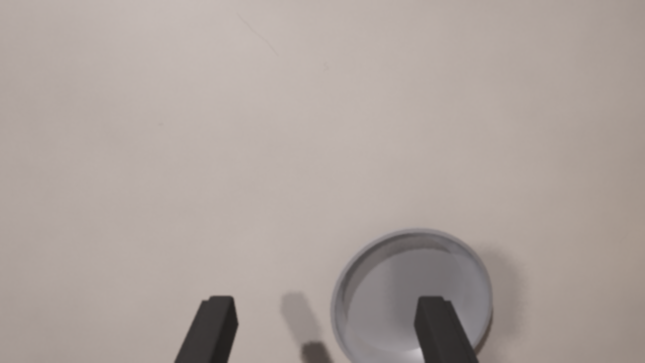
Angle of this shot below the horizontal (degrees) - 80 deg
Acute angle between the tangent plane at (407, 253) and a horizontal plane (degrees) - 0 deg
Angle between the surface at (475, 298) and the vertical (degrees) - 29 deg
